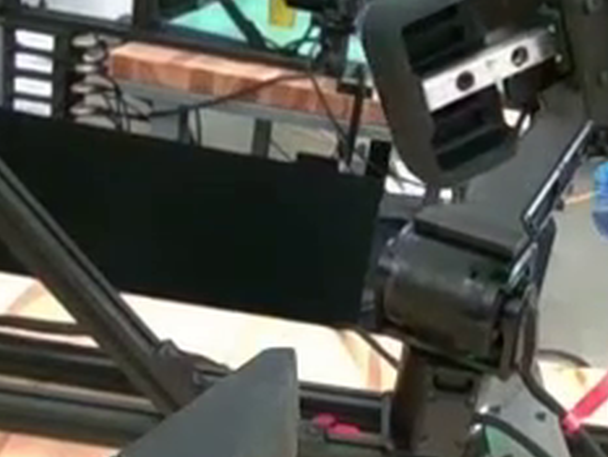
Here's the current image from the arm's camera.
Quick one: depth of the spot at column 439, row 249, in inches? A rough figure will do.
Depth: 18 inches.
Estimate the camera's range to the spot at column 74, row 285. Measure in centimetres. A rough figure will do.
About 47 centimetres from the camera.
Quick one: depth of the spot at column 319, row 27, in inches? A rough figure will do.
The depth is 62 inches.
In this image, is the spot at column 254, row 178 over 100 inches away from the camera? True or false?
false
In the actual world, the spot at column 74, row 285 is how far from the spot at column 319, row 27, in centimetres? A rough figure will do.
Roughly 120 centimetres in a straight line.
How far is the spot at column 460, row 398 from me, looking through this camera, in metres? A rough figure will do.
About 0.48 metres from the camera.
